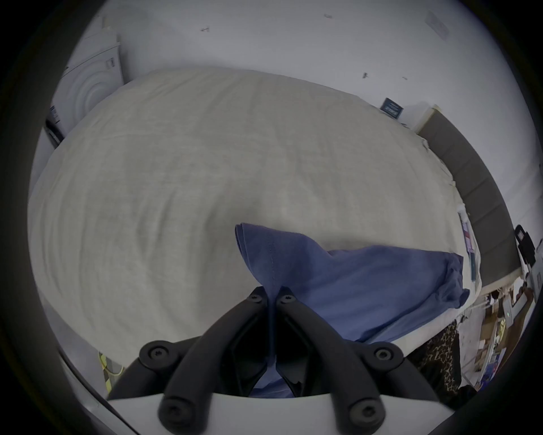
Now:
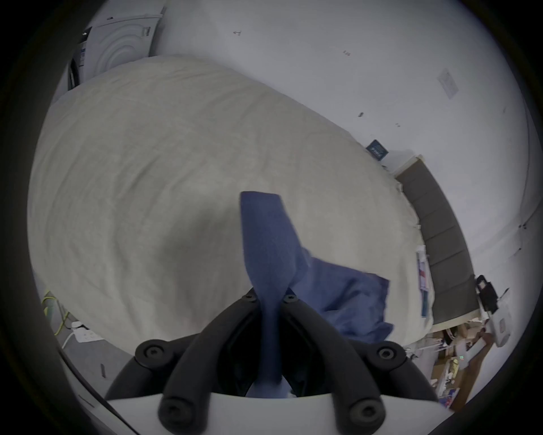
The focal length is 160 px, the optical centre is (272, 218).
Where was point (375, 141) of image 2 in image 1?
[387, 99]
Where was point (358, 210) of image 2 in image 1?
[400, 184]
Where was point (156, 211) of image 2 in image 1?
[196, 262]
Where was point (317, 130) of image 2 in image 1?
[330, 104]
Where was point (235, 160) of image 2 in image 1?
[264, 167]
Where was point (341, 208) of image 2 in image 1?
[386, 188]
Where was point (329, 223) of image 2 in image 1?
[381, 210]
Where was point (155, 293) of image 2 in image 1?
hidden
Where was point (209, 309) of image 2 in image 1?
hidden
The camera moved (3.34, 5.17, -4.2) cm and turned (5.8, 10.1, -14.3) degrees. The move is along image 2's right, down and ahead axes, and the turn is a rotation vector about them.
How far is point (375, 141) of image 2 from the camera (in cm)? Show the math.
In image 1: (387, 99)
Lens distortion: too large to triangulate
Depth ≈ 95.3 cm
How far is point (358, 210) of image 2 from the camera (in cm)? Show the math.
In image 1: (400, 184)
Lens distortion: too large to triangulate
Depth ≈ 45.0 cm
